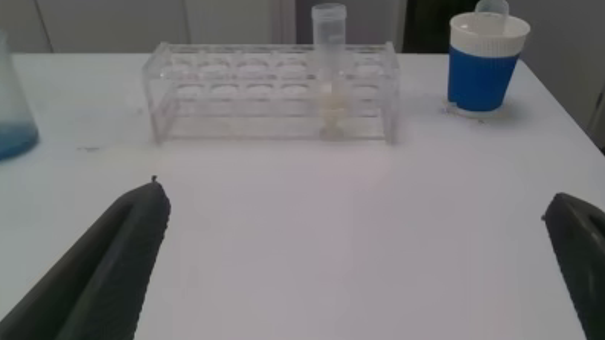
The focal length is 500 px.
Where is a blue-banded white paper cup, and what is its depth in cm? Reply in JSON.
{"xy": [488, 40], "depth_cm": 47.4}
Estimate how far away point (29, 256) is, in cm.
36.5
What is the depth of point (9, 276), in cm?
35.0
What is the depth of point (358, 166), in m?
0.46
